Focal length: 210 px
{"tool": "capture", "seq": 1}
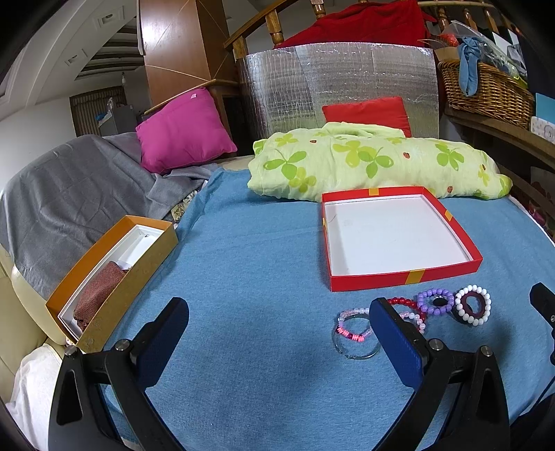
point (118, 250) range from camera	43.5 centimeters
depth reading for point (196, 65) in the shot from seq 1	68.9 centimeters
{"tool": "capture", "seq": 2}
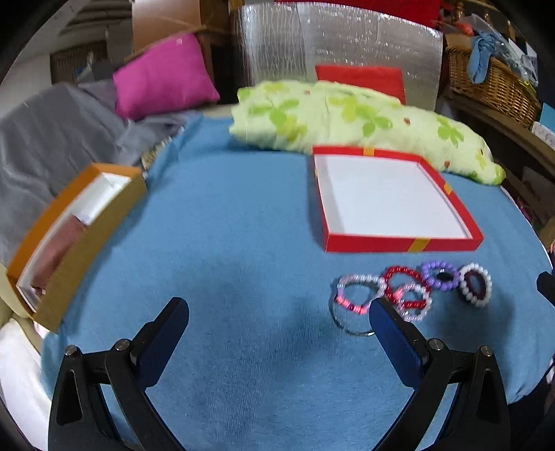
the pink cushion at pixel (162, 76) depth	49.6 centimeters
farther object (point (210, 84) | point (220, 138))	Point (210, 84)
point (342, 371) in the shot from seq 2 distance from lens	16.1 centimeters
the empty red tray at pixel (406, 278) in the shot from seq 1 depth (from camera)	25.6 centimeters
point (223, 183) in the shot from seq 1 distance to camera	65.8 centimeters
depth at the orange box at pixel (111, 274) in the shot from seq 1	35.7 centimeters
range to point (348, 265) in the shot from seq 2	24.0 centimeters
